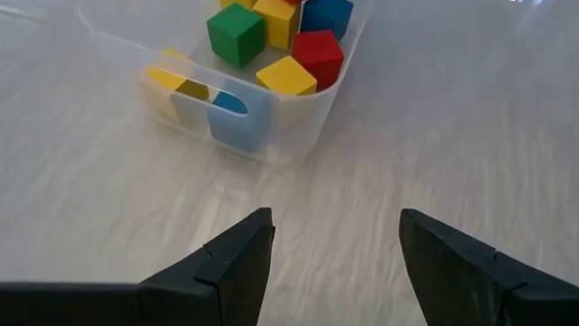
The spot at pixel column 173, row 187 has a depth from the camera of 20.2 centimeters.
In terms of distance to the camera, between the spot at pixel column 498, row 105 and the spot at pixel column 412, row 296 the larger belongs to the spot at pixel column 498, row 105.
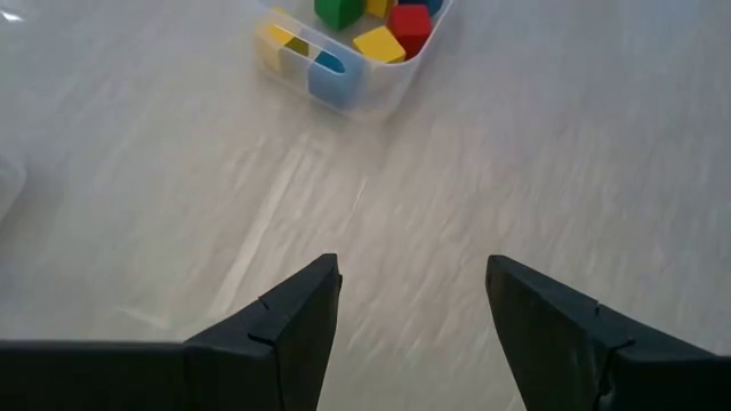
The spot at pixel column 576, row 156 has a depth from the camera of 30.5 centimeters.
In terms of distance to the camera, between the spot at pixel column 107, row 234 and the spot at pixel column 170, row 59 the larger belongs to the spot at pixel column 170, row 59.
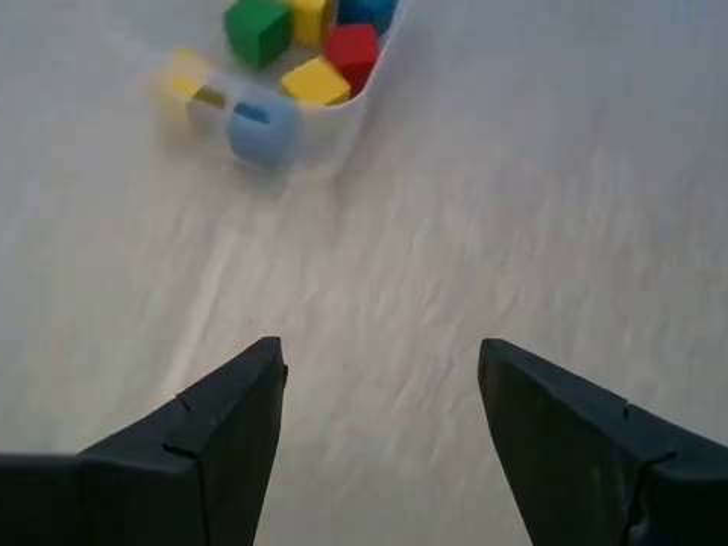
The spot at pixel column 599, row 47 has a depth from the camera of 36.7 centimeters.
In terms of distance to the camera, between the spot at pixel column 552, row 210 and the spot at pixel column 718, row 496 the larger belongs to the spot at pixel column 552, row 210.
